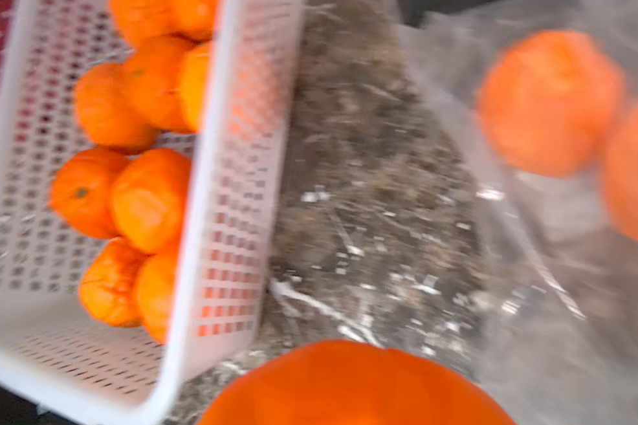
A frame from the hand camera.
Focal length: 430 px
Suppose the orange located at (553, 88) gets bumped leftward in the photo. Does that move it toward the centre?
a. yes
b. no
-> a
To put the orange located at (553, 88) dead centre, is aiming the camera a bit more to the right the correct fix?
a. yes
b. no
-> a
